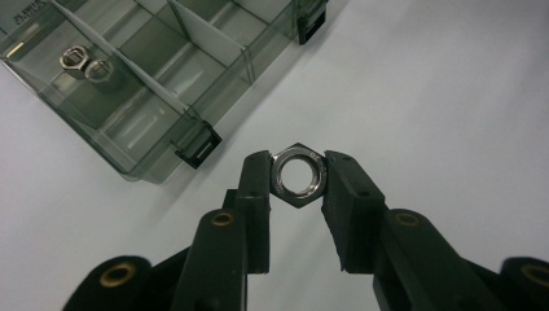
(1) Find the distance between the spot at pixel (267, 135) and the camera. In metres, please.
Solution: 0.194 m
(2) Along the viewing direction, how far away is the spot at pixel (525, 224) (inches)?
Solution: 6.7 in
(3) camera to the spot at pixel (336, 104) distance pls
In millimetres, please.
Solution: 198 mm
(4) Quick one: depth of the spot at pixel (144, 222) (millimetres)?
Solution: 182 mm
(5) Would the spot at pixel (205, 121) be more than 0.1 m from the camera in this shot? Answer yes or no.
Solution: Yes
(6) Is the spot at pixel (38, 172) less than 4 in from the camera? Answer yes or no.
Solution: No
